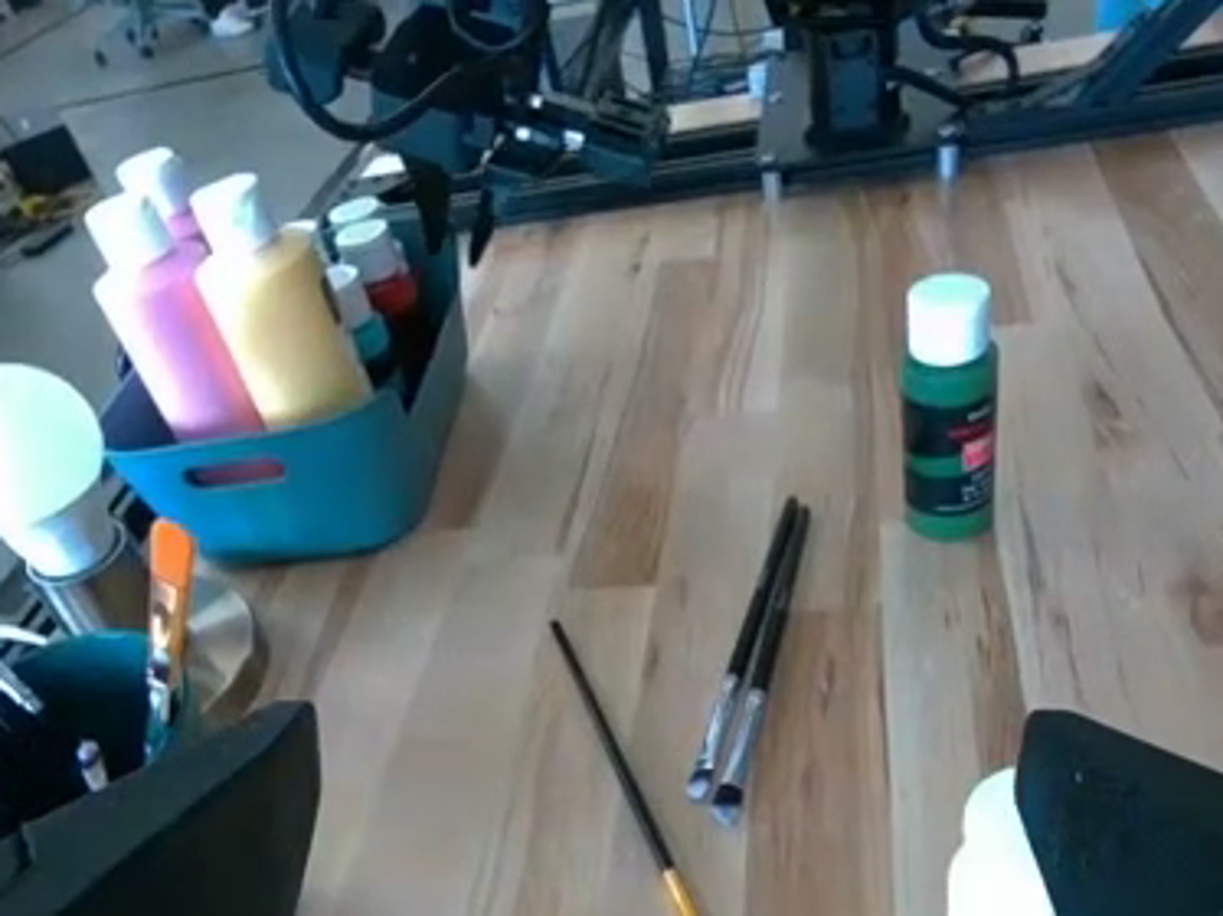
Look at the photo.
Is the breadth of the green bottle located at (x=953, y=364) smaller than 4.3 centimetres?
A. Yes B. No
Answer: A
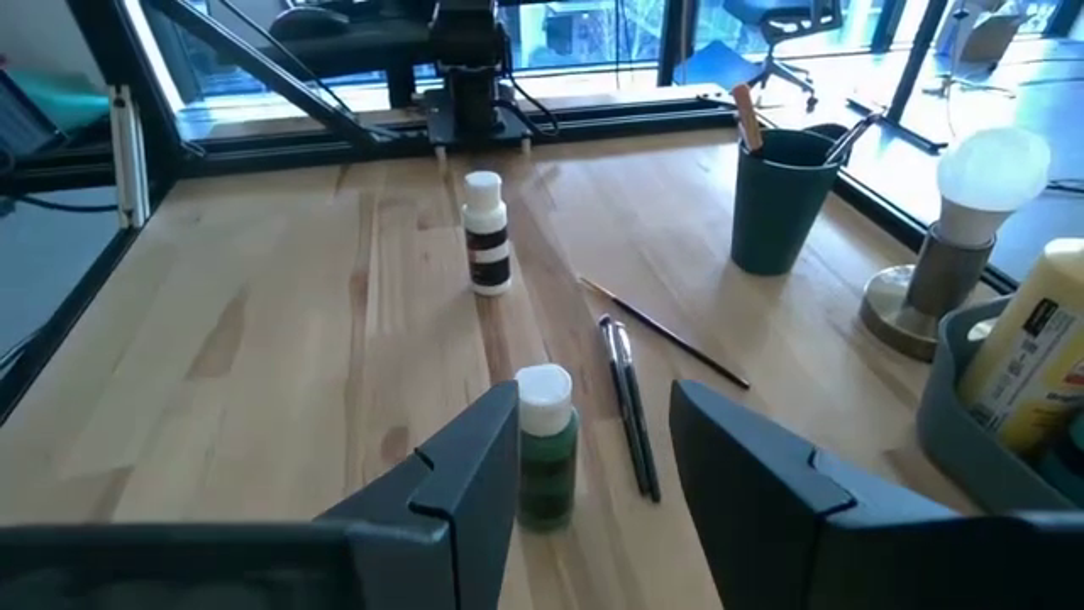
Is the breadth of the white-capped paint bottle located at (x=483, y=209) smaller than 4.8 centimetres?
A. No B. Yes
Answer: B
